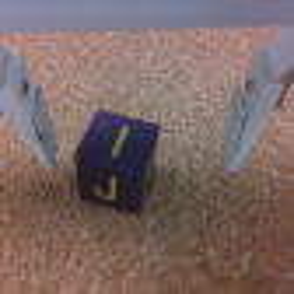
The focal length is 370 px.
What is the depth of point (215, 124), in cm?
24.1
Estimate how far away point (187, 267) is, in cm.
17.8
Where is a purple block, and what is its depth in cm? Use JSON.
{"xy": [124, 159], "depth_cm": 16.2}
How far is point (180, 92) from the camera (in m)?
0.258
